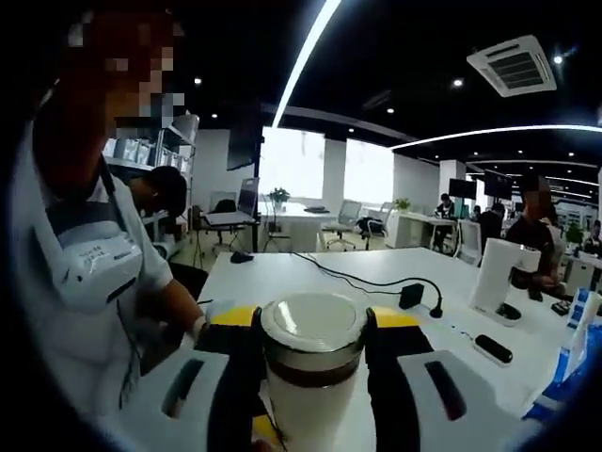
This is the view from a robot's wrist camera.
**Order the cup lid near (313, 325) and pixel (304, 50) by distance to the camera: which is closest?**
the cup lid near (313, 325)

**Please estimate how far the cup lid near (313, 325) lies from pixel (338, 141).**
18.7 feet

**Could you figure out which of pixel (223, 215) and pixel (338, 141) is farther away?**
pixel (338, 141)

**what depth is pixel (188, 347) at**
0.8 feet

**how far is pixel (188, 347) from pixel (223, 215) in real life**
3.5 feet

